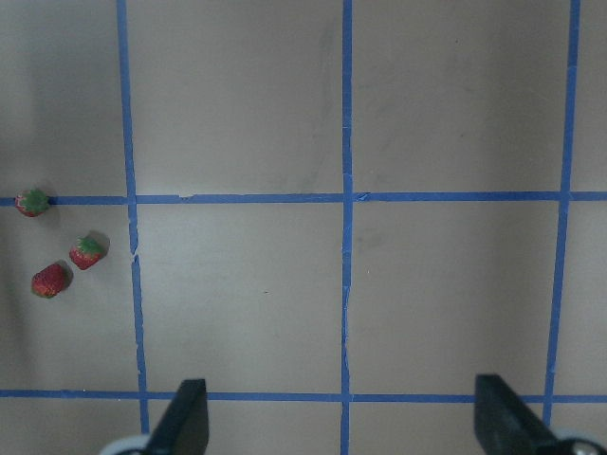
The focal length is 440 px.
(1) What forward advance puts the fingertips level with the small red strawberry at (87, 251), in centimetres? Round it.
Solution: The fingertips would draw level with the small red strawberry at (87, 251) after a forward move of 32 centimetres.
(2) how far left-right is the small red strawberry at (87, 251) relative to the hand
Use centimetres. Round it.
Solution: Measured left/right from the fingertips, the small red strawberry at (87, 251) sits 25 centimetres left.
